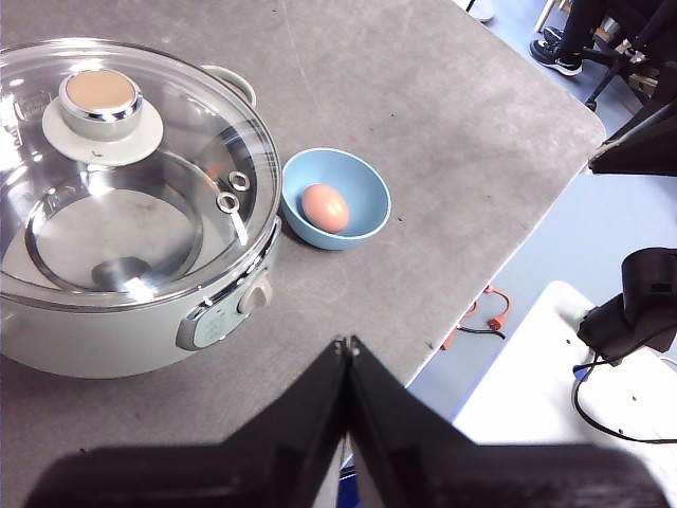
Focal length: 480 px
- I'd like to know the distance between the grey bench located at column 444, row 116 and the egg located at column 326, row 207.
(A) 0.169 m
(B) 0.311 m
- (B)
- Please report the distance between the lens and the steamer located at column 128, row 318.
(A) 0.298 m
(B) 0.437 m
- (A)
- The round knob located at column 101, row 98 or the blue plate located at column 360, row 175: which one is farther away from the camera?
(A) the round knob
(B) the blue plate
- (B)
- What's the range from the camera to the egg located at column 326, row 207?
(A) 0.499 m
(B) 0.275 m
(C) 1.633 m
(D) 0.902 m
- (A)
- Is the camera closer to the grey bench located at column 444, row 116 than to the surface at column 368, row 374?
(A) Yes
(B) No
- (B)
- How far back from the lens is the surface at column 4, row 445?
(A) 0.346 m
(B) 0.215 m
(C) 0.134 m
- (A)
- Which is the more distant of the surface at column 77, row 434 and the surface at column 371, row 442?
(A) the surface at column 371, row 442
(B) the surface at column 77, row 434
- (B)
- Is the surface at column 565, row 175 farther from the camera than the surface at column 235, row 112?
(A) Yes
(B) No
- (A)
